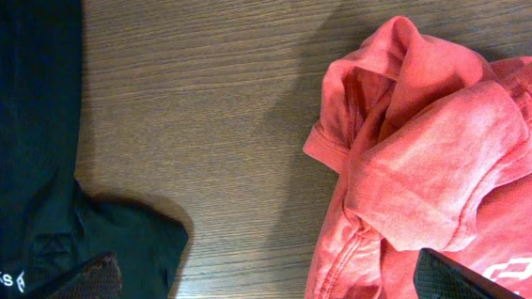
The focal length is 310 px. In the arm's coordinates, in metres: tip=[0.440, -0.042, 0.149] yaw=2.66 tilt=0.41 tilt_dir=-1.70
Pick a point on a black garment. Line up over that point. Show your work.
Black garment: at (39, 228)
Going straight down, the gripper lands at: (297, 185)
Gap right in the picture ~ -0.220 m
Gap up in the picture ~ -0.042 m
Picture right, in the arm's axes = (cos(yaw), sin(yaw)) = (cos(2.66), sin(2.66)) = (-0.886, 0.463)
Picture up, in the arm's axes = (-sin(yaw), cos(yaw)) = (-0.463, -0.886)
Move = gap right * picture right + gap up * picture up = -0.220 * (-0.886, 0.463) + (-0.042) * (-0.463, -0.886) = (0.214, -0.065) m
New position = tip + move = (0.440, -0.042) + (0.214, -0.065) = (0.654, -0.107) m
Distance to move = sqrt(0.214**2 + (-0.065)**2) = 0.224 m
Lined up before moving (within 0.02 m)? 0.224 >= 0.02, so no
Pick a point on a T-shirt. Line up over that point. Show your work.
T-shirt: at (441, 128)
Going straight down, the gripper lands at: (297, 185)
Gap right in the picture ~ 0.083 m
Gap up in the picture ~ 0.046 m
Picture right, in the arm's axes = (cos(yaw), sin(yaw)) = (cos(2.66), sin(2.66)) = (-0.886, 0.463)
Picture up, in the arm's axes = (-sin(yaw), cos(yaw)) = (-0.463, -0.886)
Move = gap right * picture right + gap up * picture up = 0.083 * (-0.886, 0.463) + 0.046 * (-0.463, -0.886) = (-0.095, -0.002) m
New position = tip + move = (0.440, -0.042) + (-0.095, -0.002) = (0.345, -0.044) m
Distance to move = sqrt((-0.095)**2 + (-0.002)**2) = 0.095 m
Lined up before moving (within 0.02 m)? 0.095 >= 0.02, so no
